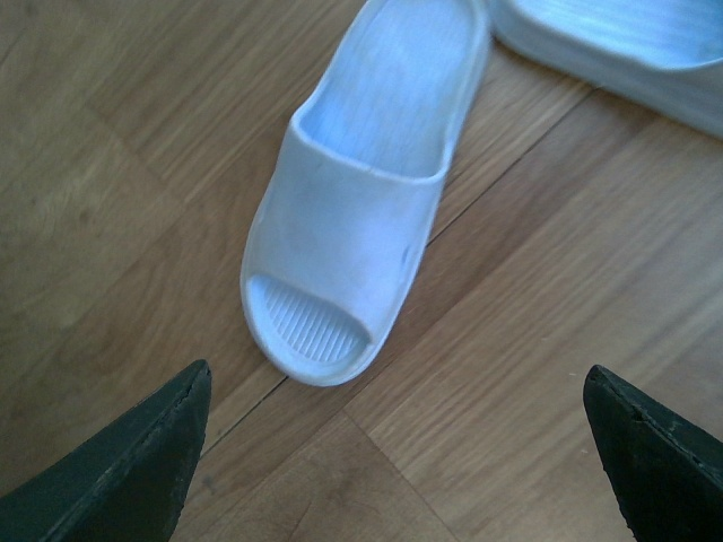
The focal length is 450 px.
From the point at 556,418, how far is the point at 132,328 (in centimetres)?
26.0

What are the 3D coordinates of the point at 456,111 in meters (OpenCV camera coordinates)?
(0.051, -0.088, 0.238)

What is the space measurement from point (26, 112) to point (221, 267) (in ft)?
0.578

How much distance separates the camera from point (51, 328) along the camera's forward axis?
293mm

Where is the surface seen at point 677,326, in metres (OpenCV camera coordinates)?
(0.171, 0.027, 0.241)

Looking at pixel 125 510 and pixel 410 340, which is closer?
pixel 125 510

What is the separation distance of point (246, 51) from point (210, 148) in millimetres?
65

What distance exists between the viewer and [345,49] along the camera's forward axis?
0.253 meters

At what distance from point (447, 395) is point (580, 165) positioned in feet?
0.489

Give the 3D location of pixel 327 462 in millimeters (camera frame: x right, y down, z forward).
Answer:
(-20, 110, 264)

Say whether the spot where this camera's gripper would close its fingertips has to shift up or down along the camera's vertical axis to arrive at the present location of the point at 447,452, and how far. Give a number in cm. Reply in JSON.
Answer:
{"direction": "down", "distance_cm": 7.8}

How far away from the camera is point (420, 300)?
10.22 inches

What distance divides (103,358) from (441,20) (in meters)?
0.289

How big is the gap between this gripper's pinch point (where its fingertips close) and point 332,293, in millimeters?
125

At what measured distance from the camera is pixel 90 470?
2.54 inches

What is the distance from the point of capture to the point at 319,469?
0.265 meters

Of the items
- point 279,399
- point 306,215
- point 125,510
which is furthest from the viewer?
point 279,399

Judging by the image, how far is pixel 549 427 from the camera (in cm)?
24.9

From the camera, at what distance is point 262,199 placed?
25.4 cm

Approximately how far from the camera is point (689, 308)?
0.241m

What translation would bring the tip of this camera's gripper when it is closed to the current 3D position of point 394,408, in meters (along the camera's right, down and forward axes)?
(0.011, 0.054, 0.160)

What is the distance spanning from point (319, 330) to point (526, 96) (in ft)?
0.581

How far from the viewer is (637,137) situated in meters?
0.246

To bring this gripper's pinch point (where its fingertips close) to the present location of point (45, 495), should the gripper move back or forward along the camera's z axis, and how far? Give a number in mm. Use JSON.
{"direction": "back", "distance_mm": 40}

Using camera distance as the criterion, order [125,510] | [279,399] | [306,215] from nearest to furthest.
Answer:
[125,510] < [306,215] < [279,399]

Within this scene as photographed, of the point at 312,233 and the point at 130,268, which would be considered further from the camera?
the point at 130,268

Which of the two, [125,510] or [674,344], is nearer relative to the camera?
[125,510]
